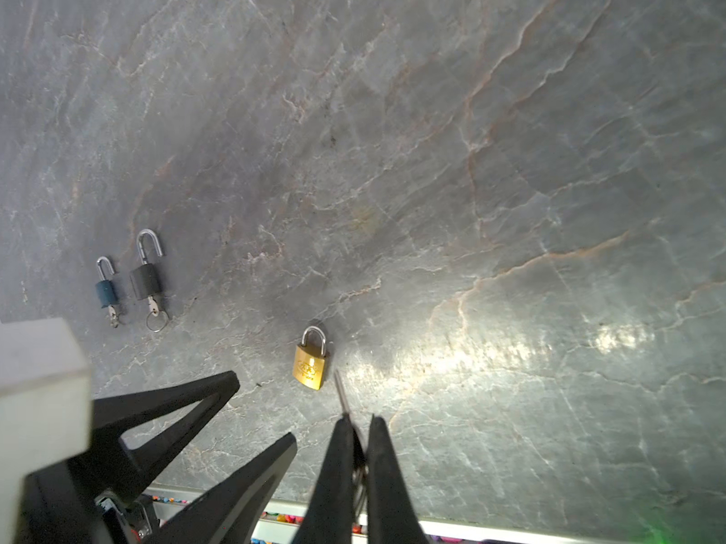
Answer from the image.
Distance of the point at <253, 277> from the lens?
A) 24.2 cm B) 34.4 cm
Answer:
A
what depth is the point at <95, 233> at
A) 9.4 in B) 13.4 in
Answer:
B
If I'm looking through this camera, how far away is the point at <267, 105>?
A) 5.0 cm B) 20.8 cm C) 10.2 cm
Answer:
B
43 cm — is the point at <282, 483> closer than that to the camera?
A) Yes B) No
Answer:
A
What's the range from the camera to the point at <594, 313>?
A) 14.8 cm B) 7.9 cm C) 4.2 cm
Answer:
A
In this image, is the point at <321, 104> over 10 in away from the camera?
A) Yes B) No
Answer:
B
